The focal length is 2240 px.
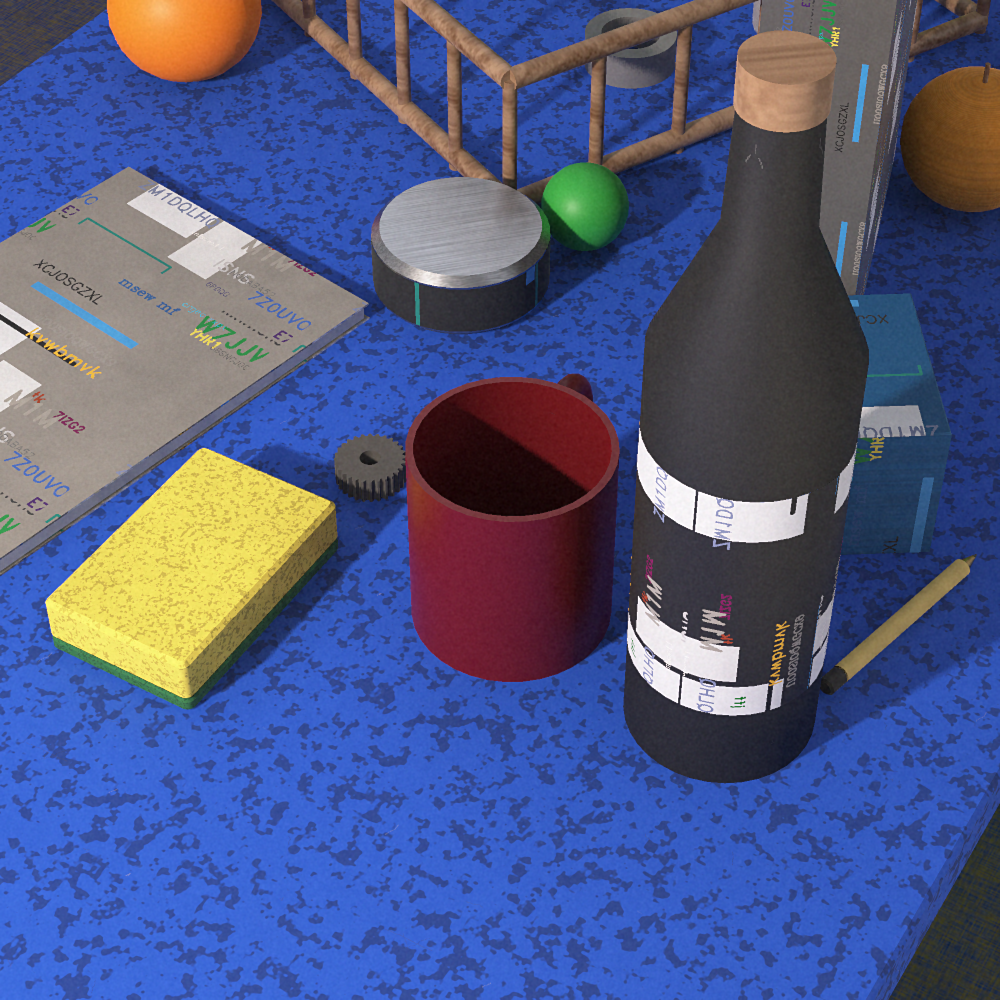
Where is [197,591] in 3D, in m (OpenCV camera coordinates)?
(-0.121, 0.037, 0.896)

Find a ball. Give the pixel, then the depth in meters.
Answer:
(585,206), 1.070 meters

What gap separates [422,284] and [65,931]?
360mm

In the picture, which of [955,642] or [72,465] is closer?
[955,642]

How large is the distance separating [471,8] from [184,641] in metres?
0.519

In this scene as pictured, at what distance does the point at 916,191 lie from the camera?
1.136 m

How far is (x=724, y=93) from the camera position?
1.199 metres

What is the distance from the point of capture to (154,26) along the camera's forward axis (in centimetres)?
115.7

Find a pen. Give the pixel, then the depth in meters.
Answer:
(895, 625), 0.910 meters

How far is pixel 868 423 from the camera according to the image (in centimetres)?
90.7

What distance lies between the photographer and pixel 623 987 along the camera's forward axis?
0.794 meters

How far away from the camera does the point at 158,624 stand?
88.3 cm

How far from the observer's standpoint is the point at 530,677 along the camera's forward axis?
0.897 metres

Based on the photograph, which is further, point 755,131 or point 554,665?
point 554,665

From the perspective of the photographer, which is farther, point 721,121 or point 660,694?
point 721,121

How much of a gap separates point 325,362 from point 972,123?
0.332 m

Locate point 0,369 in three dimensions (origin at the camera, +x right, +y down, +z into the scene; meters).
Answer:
(-0.228, -0.060, 1.021)

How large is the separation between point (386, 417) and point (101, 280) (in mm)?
164

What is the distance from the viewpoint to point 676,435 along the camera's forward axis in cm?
75.2
